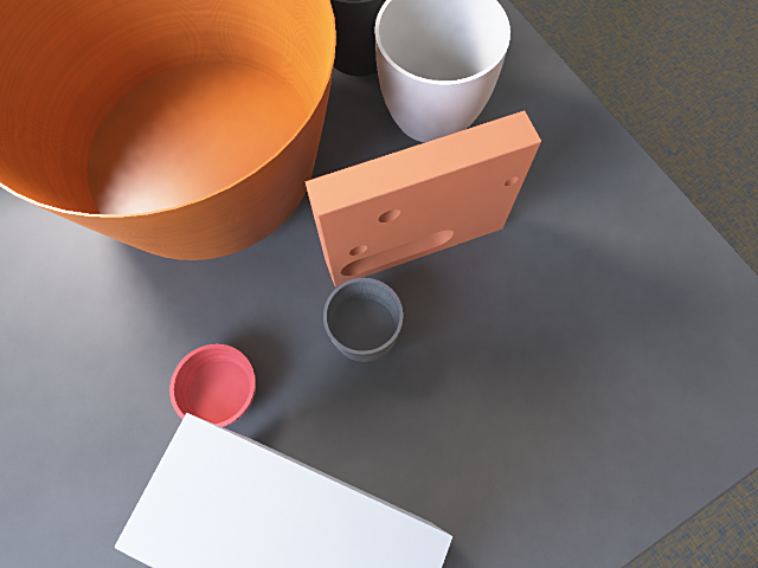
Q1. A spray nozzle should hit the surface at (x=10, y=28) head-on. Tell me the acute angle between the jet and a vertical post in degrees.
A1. approximately 79 deg

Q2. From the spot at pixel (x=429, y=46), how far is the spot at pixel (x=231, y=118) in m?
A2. approximately 0.16 metres

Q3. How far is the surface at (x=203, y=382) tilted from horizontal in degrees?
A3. approximately 0 deg

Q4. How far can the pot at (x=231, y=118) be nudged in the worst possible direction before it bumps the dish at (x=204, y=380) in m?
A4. approximately 0.06 metres

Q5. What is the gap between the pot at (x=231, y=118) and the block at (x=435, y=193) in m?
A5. approximately 0.02 metres

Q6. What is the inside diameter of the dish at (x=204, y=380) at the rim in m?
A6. approximately 0.05 metres

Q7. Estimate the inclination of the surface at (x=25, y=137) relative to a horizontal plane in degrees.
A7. approximately 78 deg

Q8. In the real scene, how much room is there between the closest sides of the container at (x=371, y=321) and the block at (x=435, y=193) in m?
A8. approximately 0.01 metres

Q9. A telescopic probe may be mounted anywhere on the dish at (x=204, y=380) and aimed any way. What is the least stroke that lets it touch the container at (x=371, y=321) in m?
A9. approximately 0.05 metres

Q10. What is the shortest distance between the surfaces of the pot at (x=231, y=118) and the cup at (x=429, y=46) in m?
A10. approximately 0.03 metres

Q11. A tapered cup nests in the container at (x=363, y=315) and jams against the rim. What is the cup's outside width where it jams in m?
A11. approximately 0.05 metres

